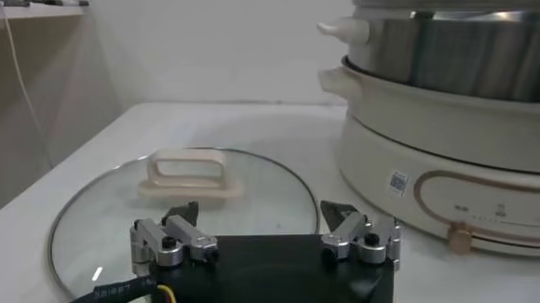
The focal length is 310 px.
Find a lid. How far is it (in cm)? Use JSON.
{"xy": [267, 204], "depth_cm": 35.6}
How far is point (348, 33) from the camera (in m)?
0.309
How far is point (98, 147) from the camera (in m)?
0.498
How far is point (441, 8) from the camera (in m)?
0.231
